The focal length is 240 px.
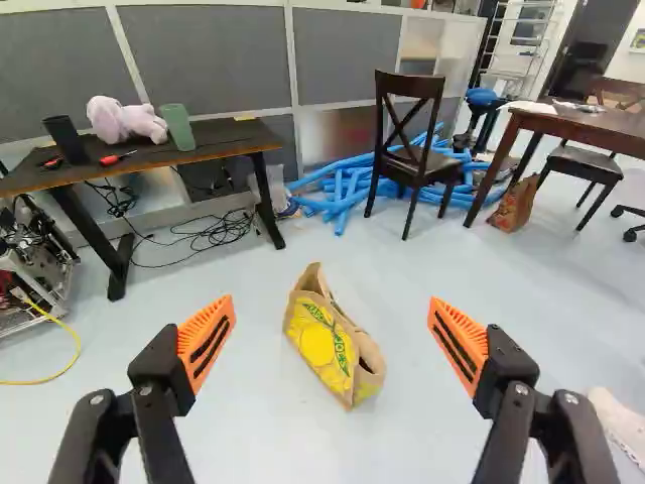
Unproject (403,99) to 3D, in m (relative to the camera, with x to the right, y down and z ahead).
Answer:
(0.601, -1.286, 2.026)

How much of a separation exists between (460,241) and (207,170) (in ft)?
5.883

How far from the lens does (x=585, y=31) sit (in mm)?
4159

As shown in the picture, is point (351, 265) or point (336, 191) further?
point (336, 191)

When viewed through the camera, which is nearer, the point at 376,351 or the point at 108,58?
the point at 376,351

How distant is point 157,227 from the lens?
170.8 centimetres

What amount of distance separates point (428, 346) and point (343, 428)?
0.494 metres

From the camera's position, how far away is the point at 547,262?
1.480 meters

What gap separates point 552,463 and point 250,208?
6.611ft

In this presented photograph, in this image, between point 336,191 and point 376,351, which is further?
point 336,191

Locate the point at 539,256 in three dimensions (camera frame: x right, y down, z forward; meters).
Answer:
(1.323, 0.033, 1.522)

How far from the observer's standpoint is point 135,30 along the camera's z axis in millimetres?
1145

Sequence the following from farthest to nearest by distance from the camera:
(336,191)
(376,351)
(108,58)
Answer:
(336,191), (108,58), (376,351)

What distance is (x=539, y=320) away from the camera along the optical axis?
1.173 meters

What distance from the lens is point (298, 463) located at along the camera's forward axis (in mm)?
764

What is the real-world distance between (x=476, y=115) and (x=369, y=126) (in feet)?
4.500

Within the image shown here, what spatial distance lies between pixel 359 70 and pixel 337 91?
0.215 metres

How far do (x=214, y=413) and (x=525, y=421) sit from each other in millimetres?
1059

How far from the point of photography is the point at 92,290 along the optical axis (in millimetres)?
1275

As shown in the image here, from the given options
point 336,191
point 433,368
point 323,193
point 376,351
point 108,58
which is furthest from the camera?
point 323,193

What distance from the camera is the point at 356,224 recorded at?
69.95 inches

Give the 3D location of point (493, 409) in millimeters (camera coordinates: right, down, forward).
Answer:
(75, 74, 110)

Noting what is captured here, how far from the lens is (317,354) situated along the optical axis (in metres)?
0.943
